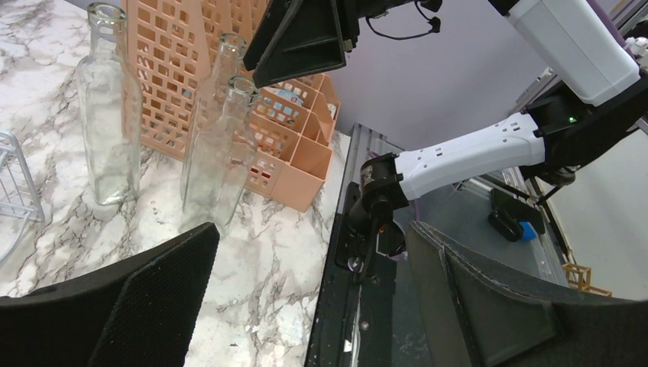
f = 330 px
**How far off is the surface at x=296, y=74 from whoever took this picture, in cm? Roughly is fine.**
Judging by eye, the surface at x=296, y=74 is 29 cm from the camera.

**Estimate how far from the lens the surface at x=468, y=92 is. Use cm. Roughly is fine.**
The camera sees the surface at x=468, y=92 at a depth of 73 cm.

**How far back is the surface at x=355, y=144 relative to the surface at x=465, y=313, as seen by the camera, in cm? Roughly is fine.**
From the viewpoint, the surface at x=355, y=144 is farther than the surface at x=465, y=313 by approximately 69 cm.

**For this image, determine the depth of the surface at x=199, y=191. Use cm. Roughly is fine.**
Judging by eye, the surface at x=199, y=191 is 40 cm from the camera.

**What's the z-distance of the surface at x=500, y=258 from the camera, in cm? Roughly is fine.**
Looking through the camera, the surface at x=500, y=258 is about 72 cm away.

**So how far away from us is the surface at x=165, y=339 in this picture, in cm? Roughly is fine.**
Relative to the camera, the surface at x=165, y=339 sits at a depth of 10 cm.

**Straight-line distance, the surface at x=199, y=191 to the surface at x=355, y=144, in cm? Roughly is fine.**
Going straight from the surface at x=199, y=191 to the surface at x=355, y=144 covers 45 cm.

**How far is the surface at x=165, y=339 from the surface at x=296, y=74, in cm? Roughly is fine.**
The segment joining the surface at x=165, y=339 and the surface at x=296, y=74 has a length of 24 cm.

